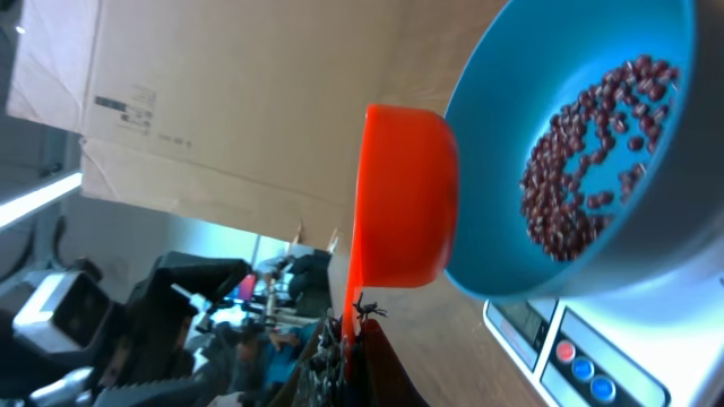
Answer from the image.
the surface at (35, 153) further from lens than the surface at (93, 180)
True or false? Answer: true
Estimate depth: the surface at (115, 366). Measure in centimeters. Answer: 26.7cm
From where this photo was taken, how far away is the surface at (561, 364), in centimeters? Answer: 21.7cm
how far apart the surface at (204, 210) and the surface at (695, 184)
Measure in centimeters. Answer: 109.0cm
